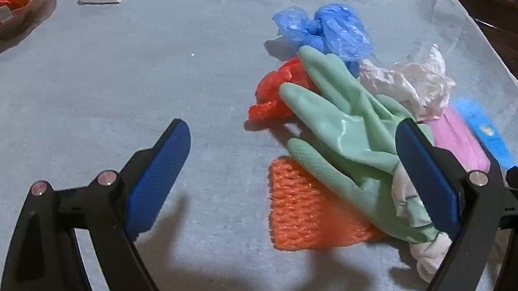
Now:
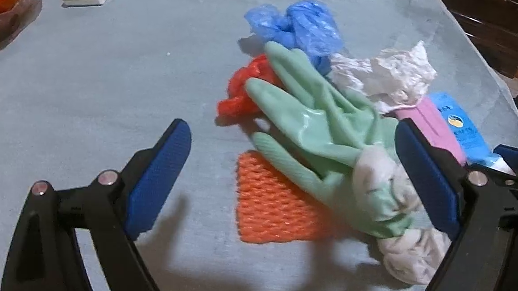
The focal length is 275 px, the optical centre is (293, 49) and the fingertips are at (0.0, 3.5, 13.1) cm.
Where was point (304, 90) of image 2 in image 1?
[341, 96]
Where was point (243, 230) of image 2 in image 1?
[277, 238]
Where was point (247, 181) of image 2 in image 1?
[281, 188]
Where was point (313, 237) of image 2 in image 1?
[347, 243]
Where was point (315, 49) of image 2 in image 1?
[346, 54]
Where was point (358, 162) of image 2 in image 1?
[398, 169]
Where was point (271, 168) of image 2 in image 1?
[307, 174]
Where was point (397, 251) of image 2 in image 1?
[430, 256]
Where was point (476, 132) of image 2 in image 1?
[500, 138]
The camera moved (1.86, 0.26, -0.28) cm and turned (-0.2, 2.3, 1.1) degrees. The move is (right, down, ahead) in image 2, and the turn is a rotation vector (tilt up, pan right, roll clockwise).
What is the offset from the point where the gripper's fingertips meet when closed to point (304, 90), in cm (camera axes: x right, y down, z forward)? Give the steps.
In image 1: (341, 96)
Lens distortion: small
Without the rotation = (341, 96) rotated by (0.2, -2.3, -1.1) degrees = (331, 94)
Parallax in x = 331 - 304 = 27 px
Pixels from centre = 331 - 293 = 38 px
Depth = (focal length * move right - pixels from centre * move ahead) / parallax = (275 * 1.86 - 38 * (-0.28)) / 27 = (511.5 - (-10.64)) / 27 = 522.14 / 27 = 19.3 cm
Right of the camera = (x - centre x) * depth / focal length = (304 - 293) * 19.3 / 275 = 0.8 cm
Down from the camera = (y - centre y) * depth / focal length = (90 - 49) * 19.3 / 275 = 2.9 cm
Offset = (right, down, depth) - fingertips = (0.8, 2.9, 19.3) - (0.0, 3.5, 13.1) = (0.8, -0.6, 6.2) cm
Between the fingers? no
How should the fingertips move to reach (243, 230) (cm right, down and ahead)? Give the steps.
In image 1: (277, 238)
Lens distortion: too large to triangulate
Depth: about 14.5 cm
Right of the camera: about -3.2 cm
Down from the camera: about 11.5 cm
Offset = (right, down, depth) - fingertips = (-3.2, 11.5, 14.5) - (0.0, 3.5, 13.1) = (-3.2, 8.0, 1.4) cm
Between the fingers? no
